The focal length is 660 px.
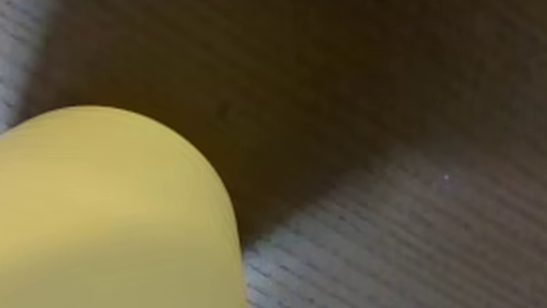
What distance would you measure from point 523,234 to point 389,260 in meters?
0.03

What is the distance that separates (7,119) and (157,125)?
35 millimetres

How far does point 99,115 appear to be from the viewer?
0.434 ft

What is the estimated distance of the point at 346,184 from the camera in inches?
5.57

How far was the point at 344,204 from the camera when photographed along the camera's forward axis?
0.471 feet

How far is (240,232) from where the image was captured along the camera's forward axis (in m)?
0.15

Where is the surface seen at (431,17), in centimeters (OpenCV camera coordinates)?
(2.9, -2.5, 12.7)

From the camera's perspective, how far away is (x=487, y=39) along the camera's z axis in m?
0.13

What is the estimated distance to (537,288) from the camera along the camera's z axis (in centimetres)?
14.8

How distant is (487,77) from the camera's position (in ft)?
0.43

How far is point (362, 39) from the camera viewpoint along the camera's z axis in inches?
5.09

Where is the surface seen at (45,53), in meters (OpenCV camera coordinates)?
(-0.047, -0.021, 0.135)

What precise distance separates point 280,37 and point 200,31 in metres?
0.02

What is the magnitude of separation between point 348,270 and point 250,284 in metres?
0.02

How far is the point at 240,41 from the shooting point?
0.13 metres

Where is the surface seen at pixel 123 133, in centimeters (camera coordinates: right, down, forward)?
(-2.8, -0.4, 12.3)

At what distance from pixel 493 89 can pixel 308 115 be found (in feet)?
0.12
